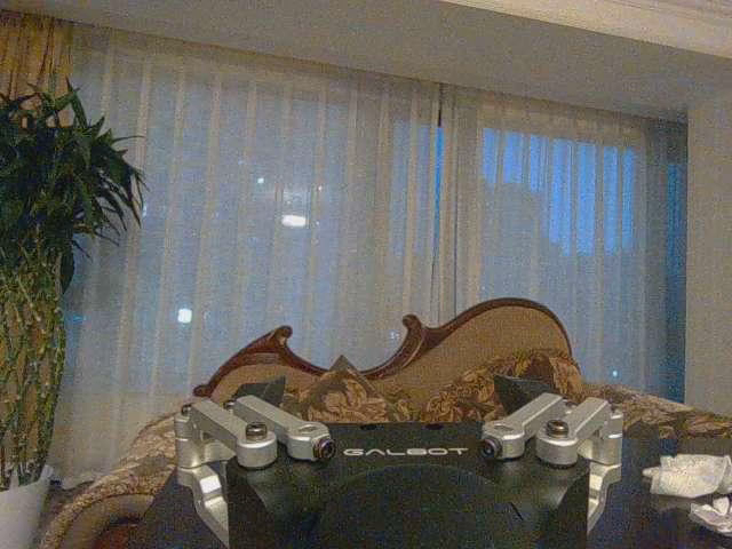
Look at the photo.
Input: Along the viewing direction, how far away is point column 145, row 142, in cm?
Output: ~244.2 cm
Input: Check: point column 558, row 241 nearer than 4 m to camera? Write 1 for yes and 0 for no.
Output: 1
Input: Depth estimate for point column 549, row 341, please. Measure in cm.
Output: ~210.2 cm
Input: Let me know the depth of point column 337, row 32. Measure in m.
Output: ~2.140 m
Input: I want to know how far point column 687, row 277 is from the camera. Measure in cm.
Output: ~250.7 cm
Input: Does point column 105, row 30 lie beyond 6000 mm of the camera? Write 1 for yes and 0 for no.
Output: 0
